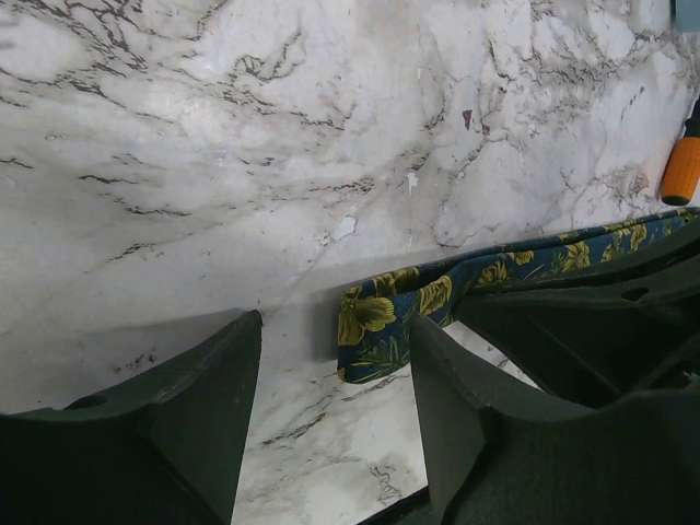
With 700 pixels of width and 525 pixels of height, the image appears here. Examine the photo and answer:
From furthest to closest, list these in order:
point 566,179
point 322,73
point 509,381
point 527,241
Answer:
point 566,179, point 527,241, point 322,73, point 509,381

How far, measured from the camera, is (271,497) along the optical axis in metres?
0.178

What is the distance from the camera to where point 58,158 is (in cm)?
10.6

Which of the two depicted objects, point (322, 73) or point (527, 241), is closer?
point (322, 73)

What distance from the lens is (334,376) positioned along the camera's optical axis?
0.185 meters

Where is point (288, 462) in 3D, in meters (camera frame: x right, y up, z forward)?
(-0.027, -0.082, 0.179)

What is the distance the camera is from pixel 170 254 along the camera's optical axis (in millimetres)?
129

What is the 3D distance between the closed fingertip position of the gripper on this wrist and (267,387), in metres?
0.040

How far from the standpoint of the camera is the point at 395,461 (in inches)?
9.06

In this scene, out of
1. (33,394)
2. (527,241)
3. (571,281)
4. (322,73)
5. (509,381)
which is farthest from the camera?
(527,241)

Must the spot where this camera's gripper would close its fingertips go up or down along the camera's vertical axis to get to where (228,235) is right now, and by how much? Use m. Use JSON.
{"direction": "up", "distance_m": 0.029}

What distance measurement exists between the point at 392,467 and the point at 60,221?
19.5cm

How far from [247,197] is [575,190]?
0.819 ft

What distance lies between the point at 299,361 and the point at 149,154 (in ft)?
0.306

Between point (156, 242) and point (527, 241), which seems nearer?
point (156, 242)

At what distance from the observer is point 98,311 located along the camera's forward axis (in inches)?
4.70

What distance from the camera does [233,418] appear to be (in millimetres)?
114

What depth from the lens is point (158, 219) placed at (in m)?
0.124

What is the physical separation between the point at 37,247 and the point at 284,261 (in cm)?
7.4

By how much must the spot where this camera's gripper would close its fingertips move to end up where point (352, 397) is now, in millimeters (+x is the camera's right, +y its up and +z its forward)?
(6, -41, 47)

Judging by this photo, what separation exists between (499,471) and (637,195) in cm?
40.9

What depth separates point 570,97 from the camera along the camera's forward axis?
26.4cm

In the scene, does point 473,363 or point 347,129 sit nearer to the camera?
point 473,363

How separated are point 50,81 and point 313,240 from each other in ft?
0.295

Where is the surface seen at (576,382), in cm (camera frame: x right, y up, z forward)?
(10.1, -5.2, 19.2)

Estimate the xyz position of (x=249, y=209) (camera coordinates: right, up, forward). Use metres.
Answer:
(-0.034, 0.019, 0.142)

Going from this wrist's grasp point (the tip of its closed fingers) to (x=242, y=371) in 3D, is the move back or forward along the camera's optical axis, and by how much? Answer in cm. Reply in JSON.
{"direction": "back", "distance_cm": 2.7}
